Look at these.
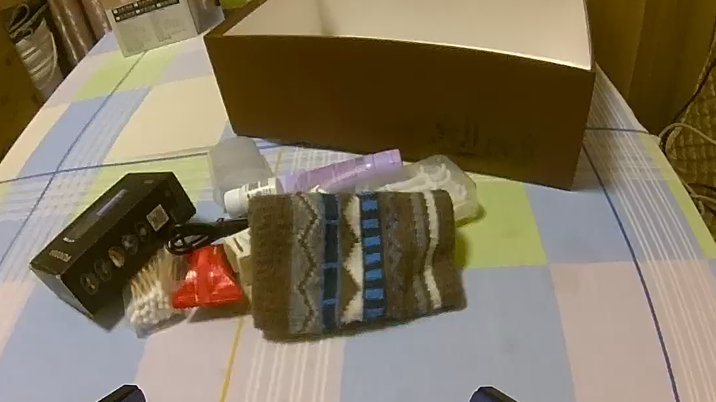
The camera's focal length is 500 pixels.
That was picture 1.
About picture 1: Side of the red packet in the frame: left.
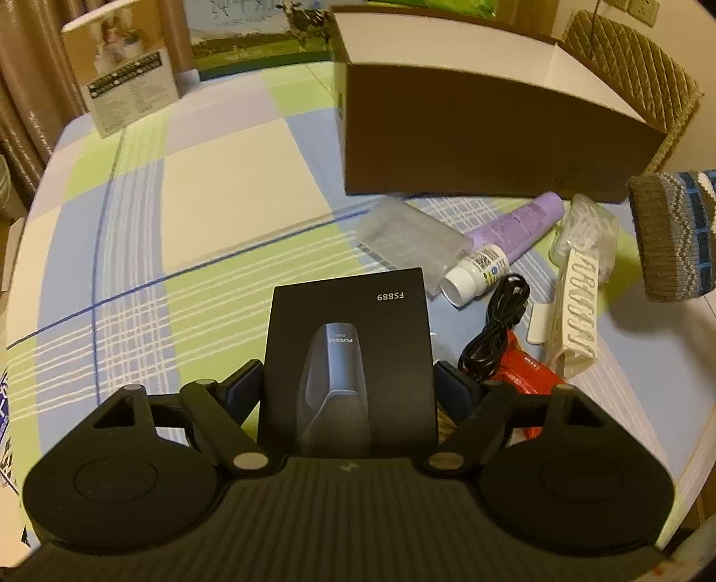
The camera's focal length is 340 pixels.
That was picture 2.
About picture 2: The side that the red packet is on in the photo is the right.
